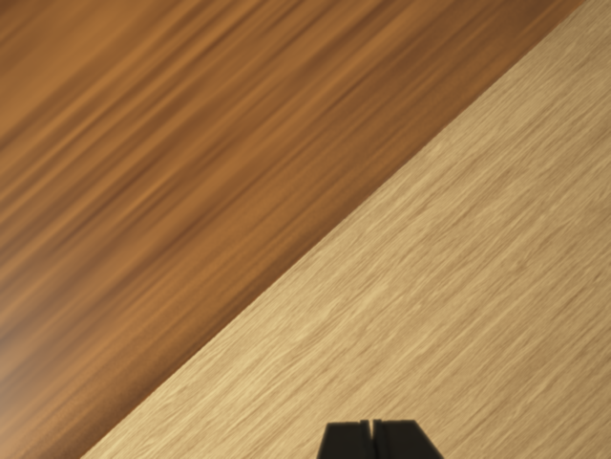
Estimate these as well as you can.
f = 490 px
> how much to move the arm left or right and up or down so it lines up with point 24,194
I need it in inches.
Adjust 4.8 inches to the left and 0.8 inches up.
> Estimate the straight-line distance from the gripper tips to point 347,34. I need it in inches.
approx 6.4 inches
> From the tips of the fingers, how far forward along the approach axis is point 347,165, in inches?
Looks like 5.3 inches.
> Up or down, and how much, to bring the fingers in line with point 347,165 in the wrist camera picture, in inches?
Just 1.0 inches up.
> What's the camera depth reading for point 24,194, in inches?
About 7.5 inches.
